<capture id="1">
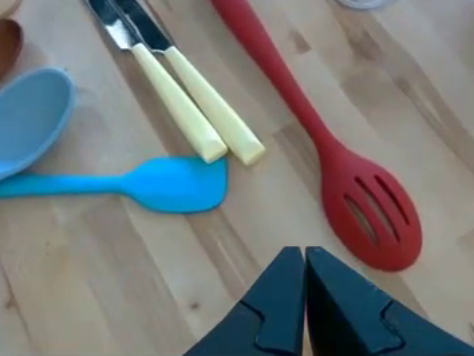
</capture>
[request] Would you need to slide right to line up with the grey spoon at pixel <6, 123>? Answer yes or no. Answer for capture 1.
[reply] no
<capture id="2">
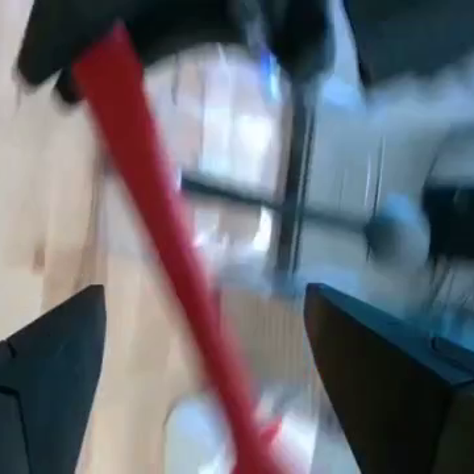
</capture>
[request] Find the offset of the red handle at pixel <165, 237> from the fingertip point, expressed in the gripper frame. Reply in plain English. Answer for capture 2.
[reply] That's 1.4 centimetres to the left, 0.6 centimetres up and 3.2 centimetres forward.
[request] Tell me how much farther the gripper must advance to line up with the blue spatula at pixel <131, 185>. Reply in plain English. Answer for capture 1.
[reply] 18.0 centimetres.
